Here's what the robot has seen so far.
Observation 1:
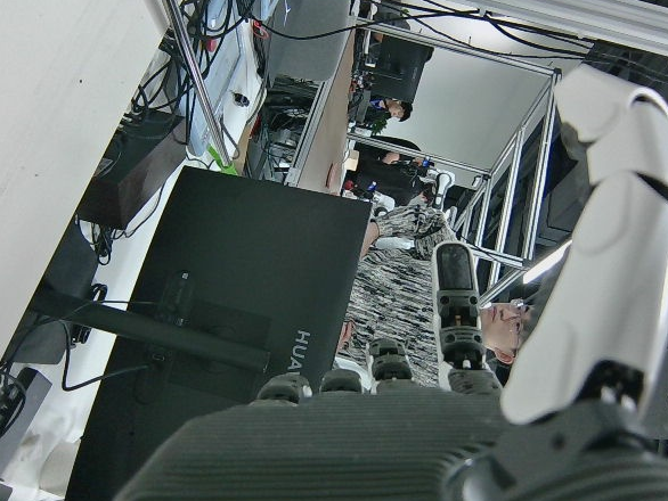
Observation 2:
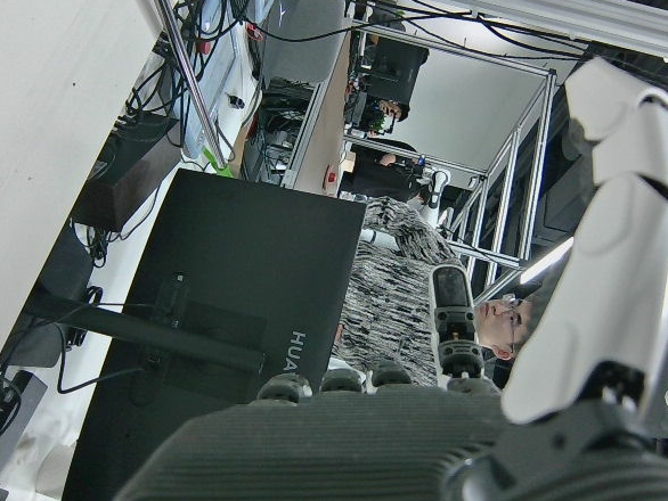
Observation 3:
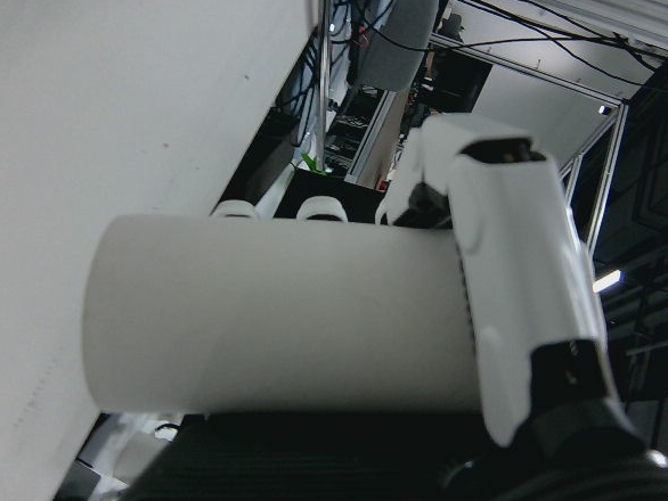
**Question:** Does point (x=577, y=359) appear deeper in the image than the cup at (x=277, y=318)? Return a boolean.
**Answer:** false

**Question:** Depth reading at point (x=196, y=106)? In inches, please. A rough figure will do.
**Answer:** 19 in

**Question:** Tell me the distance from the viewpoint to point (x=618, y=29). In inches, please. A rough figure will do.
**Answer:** 28 in

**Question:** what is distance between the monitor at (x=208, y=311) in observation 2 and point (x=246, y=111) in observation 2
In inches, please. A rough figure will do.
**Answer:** 33 in

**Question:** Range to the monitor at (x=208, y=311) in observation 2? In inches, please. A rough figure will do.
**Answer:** 30 in

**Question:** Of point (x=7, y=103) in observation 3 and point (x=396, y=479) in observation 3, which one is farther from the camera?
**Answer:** point (x=7, y=103) in observation 3

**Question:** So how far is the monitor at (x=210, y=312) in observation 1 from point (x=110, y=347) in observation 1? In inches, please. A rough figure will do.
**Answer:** 13 in

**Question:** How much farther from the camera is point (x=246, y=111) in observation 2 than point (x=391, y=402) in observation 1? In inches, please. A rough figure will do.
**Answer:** 53 in

